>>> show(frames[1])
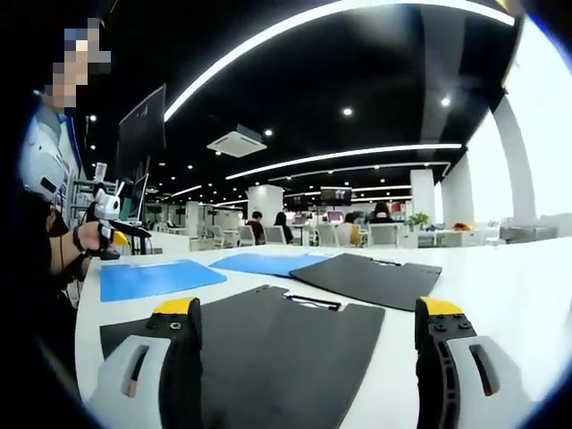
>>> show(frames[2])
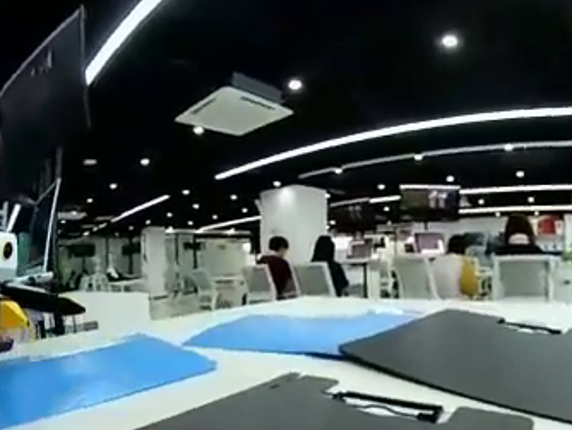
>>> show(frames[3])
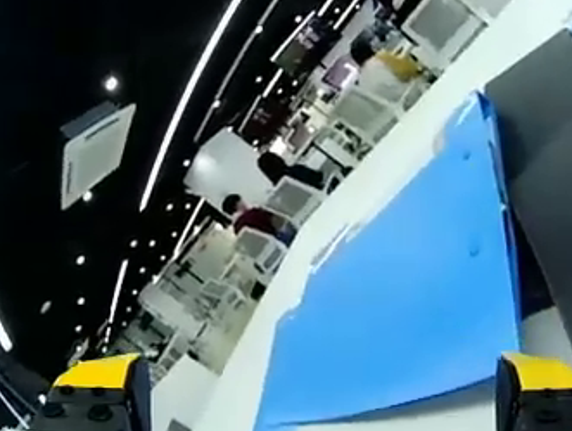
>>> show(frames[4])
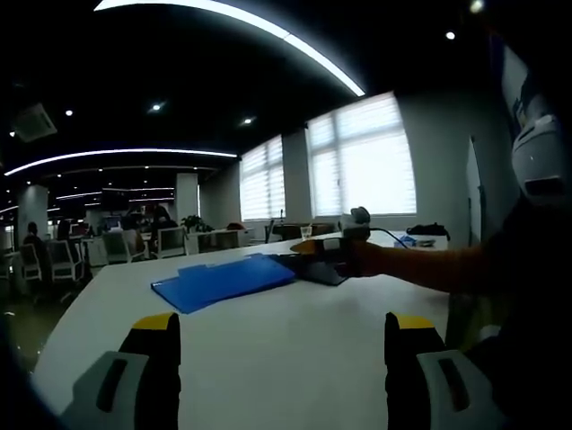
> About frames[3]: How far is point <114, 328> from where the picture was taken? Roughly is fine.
541 cm, roughly.
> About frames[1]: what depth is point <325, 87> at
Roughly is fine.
It's roughly 247 cm from the lens.
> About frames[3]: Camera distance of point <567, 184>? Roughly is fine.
15 cm.
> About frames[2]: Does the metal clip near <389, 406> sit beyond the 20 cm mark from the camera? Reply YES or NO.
YES
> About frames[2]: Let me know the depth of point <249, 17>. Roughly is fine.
That's 289 cm.
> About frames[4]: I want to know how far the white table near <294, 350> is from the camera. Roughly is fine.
Around 23 cm.
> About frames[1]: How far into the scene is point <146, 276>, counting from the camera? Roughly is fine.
I'd say 34 cm.
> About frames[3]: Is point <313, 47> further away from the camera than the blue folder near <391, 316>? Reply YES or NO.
YES
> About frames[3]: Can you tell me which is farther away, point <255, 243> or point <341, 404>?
The farther one is point <255, 243>.
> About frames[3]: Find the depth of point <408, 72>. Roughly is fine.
Around 270 cm.
